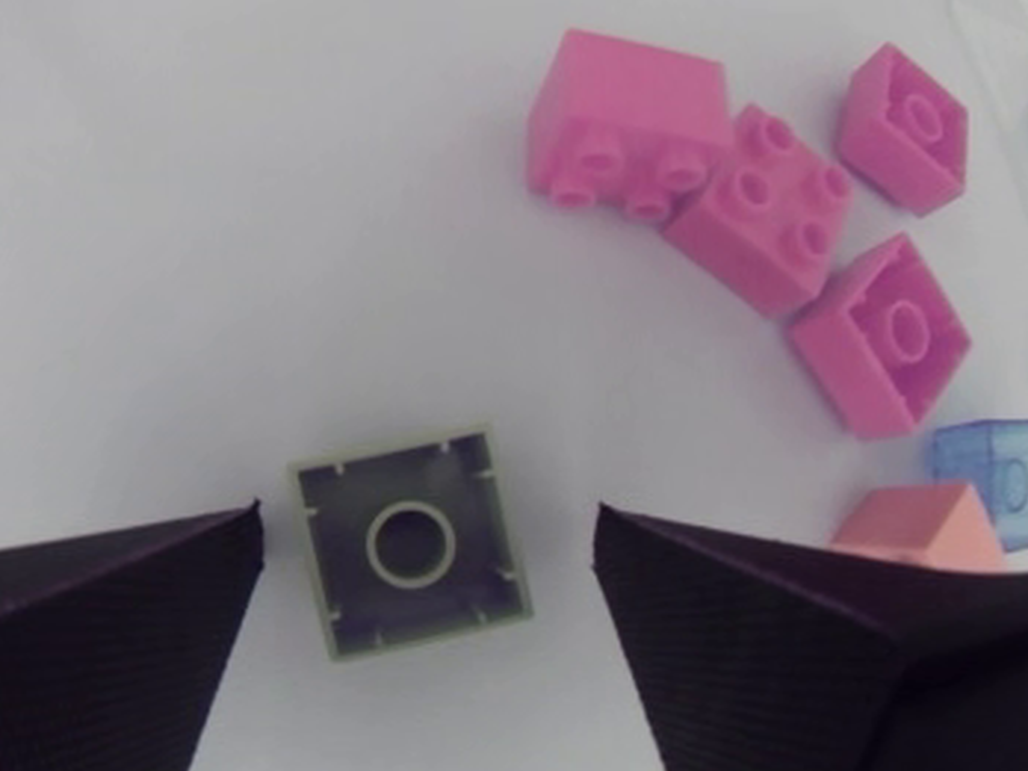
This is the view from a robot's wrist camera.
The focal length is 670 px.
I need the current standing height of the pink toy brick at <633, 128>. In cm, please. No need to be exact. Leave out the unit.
3
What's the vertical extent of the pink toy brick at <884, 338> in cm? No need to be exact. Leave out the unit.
2
